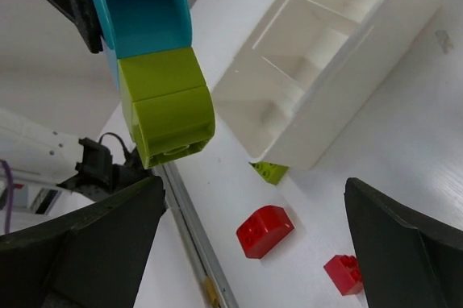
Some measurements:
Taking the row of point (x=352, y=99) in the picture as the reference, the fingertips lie below it.
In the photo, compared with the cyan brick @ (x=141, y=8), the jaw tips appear lower.
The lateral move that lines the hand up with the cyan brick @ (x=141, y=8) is 44 millimetres to the left.
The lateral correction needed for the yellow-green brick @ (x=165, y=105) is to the left.
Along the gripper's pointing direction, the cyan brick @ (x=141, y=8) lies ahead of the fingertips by 39 millimetres.
